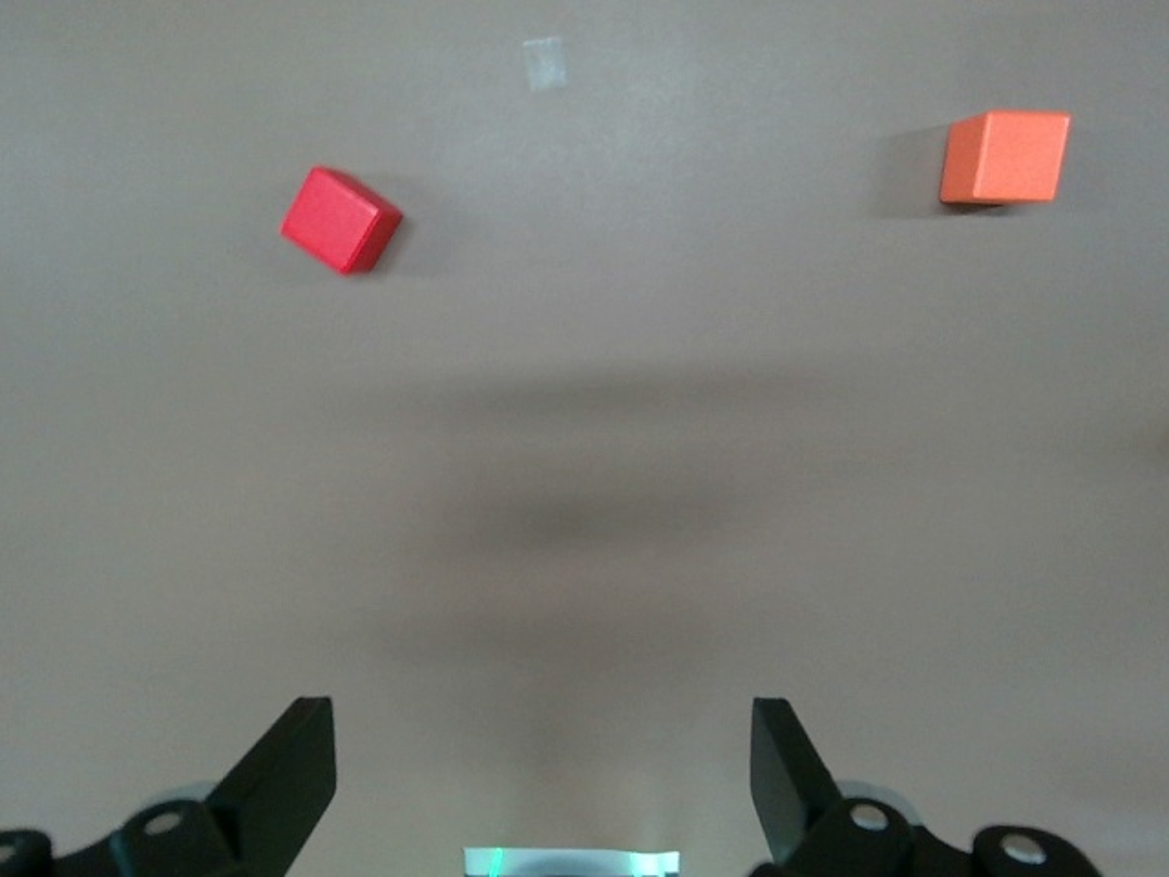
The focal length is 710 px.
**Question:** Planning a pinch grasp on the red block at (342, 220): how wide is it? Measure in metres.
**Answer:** 0.060 m

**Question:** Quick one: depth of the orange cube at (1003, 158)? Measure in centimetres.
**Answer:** 41.9 cm

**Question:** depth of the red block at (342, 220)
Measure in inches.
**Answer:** 16.8 in

